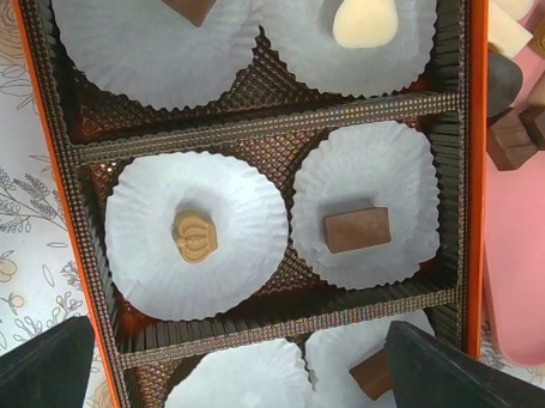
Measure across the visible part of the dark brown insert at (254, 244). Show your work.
Physical size ≈ 19.7 cm
Edges: (79, 244), (465, 244)
Apparent size = 465 - 79 = 386 px
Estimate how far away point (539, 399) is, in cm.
9.0
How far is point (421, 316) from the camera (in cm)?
31.5
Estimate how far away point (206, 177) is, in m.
0.270
